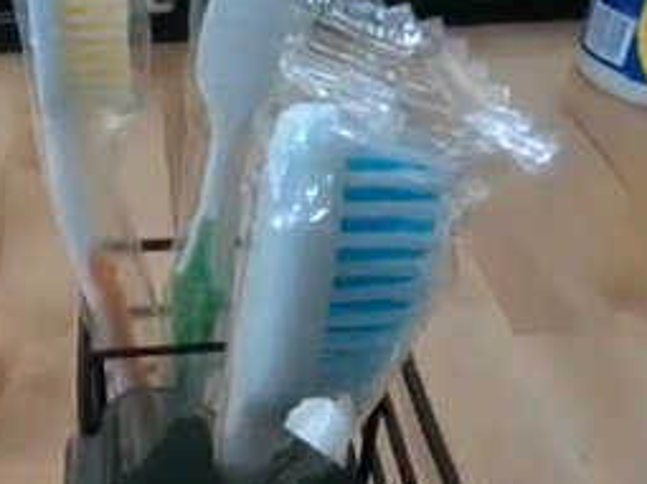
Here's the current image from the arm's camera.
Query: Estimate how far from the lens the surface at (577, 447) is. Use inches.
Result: About 13.4 in.
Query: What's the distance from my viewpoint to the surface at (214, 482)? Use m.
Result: About 0.086 m.
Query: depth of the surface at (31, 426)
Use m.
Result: About 0.313 m.
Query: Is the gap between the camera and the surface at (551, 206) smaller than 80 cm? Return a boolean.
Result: True
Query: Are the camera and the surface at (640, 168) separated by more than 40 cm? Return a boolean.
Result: True
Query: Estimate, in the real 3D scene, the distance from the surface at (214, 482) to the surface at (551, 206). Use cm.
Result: About 42.1 cm.
